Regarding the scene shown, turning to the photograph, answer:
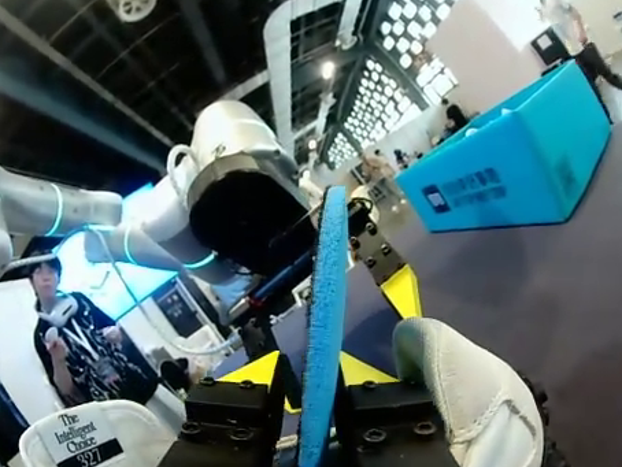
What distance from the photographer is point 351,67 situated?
23.912ft

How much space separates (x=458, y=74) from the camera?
4866 millimetres

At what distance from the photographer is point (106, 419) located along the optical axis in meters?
0.086

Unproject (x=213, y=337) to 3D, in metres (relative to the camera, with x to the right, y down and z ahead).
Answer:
(-1.454, 1.530, 3.904)

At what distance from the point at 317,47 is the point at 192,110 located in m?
3.404

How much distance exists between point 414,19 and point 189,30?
15.376 feet

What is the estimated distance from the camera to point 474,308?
0.256m

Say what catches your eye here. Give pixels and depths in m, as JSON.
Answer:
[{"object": "insole", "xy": [325, 323], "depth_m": 0.077}, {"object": "white shoe", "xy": [469, 419], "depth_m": 0.063}]

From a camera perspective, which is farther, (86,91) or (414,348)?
(86,91)

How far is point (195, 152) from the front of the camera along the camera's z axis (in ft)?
1.054

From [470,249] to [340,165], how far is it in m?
7.609

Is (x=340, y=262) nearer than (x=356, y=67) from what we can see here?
Yes

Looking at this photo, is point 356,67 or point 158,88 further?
point 356,67

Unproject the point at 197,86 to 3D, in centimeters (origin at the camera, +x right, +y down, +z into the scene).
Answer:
(-240.7, -317.5, 529.5)

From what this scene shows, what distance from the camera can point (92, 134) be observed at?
390.0 centimetres

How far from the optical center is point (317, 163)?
324.63 inches

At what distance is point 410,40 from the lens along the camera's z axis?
5439 mm

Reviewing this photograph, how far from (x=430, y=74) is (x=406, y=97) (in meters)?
1.174
